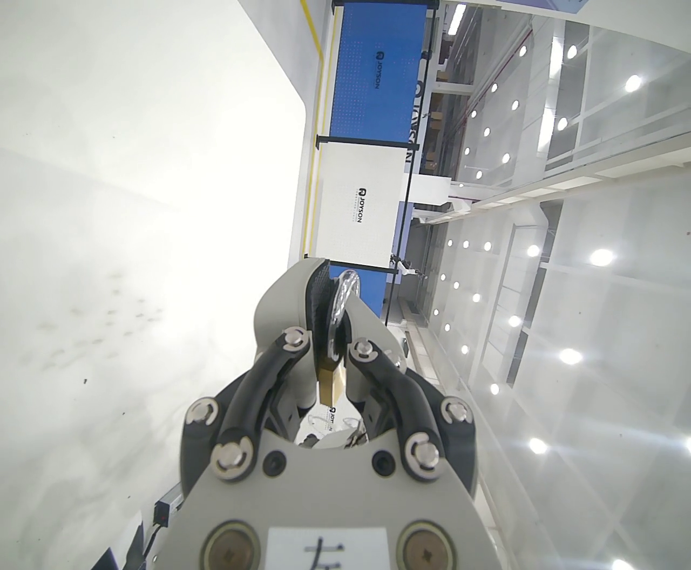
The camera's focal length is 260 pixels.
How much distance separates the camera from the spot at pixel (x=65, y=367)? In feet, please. 0.6 ft
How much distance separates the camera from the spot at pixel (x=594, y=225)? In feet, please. 14.6 ft
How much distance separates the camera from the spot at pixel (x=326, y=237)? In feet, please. 11.1 ft
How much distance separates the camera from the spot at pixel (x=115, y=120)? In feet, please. 0.6 ft
